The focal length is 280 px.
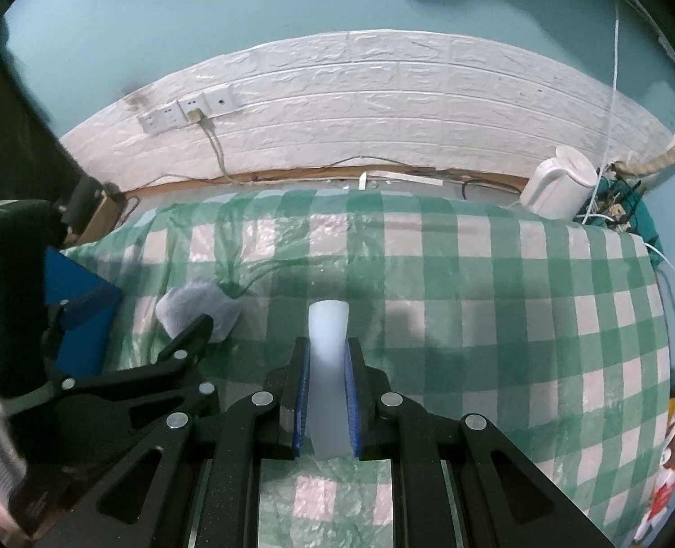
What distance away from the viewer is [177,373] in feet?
0.344

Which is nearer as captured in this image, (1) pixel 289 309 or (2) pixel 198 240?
(1) pixel 289 309

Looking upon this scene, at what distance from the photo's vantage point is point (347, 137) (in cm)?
63.8

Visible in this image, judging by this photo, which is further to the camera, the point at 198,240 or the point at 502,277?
the point at 198,240

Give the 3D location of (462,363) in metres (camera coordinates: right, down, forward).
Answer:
(0.092, 0.065, 0.182)

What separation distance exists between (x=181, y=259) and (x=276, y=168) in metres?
0.612

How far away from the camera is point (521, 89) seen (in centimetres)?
40.7

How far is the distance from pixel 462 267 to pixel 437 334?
5.6 centimetres

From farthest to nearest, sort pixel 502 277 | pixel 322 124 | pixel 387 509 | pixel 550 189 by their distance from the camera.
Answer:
1. pixel 322 124
2. pixel 550 189
3. pixel 502 277
4. pixel 387 509

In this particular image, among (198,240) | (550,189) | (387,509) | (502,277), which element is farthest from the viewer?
(550,189)

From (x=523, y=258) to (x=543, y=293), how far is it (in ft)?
0.116

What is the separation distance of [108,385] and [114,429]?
2.7cm

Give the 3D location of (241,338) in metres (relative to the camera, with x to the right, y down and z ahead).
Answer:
(-0.075, 0.051, 0.203)

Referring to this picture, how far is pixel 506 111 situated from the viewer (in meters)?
0.474

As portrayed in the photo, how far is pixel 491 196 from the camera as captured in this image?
67.0cm

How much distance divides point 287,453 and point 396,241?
6.98 inches

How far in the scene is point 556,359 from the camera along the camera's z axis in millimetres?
167

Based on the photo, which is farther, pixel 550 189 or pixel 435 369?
pixel 550 189

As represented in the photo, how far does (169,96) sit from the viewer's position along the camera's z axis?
51.0 cm

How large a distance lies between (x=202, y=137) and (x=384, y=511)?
861mm

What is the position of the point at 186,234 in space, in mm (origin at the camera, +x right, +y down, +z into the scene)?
(-143, -38, 234)

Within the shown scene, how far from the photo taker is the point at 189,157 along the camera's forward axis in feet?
2.364

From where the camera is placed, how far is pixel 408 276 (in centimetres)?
20.6
